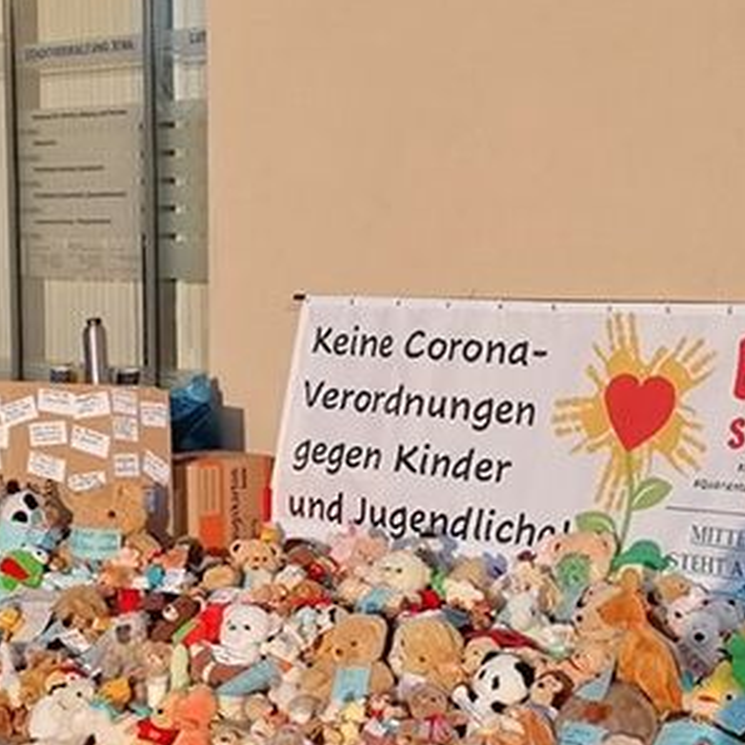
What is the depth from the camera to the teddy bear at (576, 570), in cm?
509.0
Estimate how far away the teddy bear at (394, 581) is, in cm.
517.2
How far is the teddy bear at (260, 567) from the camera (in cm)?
558.2
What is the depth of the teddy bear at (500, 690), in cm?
439.1
